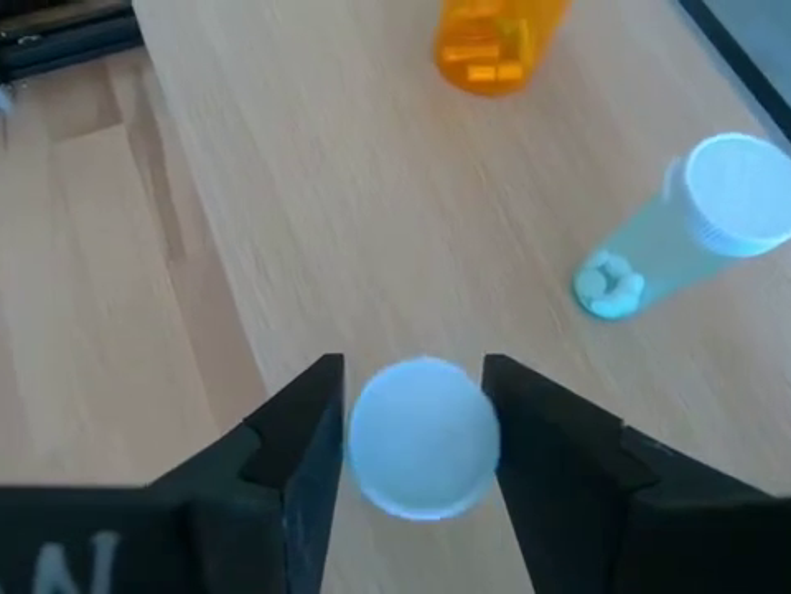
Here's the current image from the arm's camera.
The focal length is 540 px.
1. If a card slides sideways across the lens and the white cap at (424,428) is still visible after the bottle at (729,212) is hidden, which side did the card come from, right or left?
right
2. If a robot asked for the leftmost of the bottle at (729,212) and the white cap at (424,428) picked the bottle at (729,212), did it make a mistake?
yes
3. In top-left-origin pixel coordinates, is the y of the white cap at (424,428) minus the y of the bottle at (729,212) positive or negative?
positive
